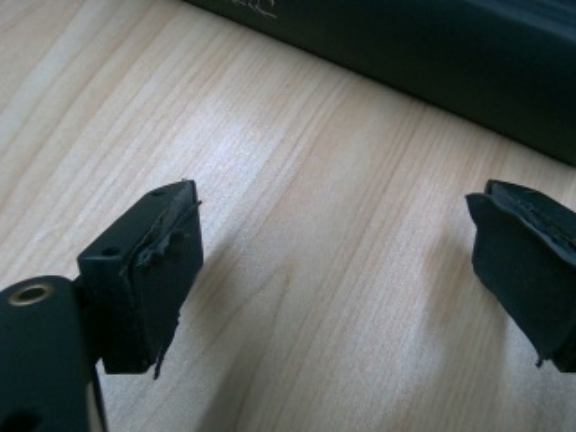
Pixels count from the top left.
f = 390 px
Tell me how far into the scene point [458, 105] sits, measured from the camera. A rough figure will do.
It's 11 centimetres away.
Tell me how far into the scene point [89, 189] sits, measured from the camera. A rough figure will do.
It's 12 centimetres away.
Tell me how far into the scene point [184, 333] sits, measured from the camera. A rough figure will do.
It's 10 centimetres away.
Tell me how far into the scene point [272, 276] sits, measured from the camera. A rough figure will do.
It's 10 centimetres away.
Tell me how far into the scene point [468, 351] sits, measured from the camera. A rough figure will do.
It's 9 centimetres away.
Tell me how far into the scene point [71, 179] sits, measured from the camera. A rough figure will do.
It's 12 centimetres away.
